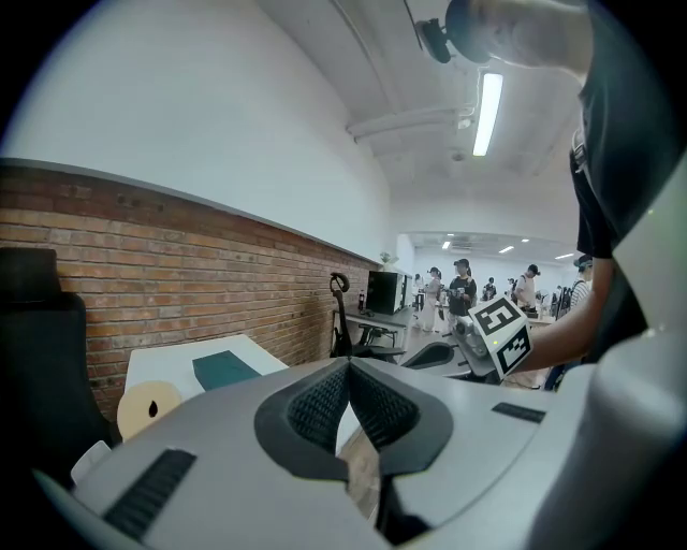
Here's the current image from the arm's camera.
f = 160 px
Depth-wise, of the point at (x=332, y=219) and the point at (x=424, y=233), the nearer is the point at (x=332, y=219).
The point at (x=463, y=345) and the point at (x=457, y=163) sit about three hundred fifty-four centimetres from each other.
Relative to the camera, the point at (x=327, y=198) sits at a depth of one hundred thirty-eight centimetres.
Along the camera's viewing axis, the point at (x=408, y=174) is two hundred seventy-eight centimetres out.
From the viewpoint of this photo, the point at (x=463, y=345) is twenty centimetres away.
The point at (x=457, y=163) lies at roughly two hundred twenty-seven centimetres from the camera.
